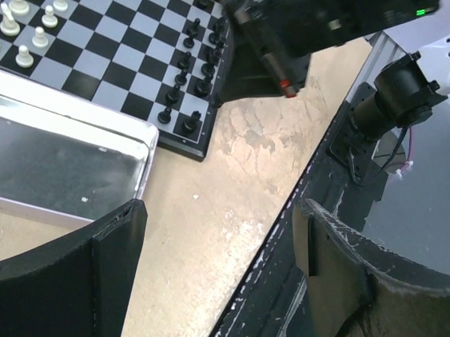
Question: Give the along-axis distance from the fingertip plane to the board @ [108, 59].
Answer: 0.272 m

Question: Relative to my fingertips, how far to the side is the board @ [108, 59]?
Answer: left by 0.151 m

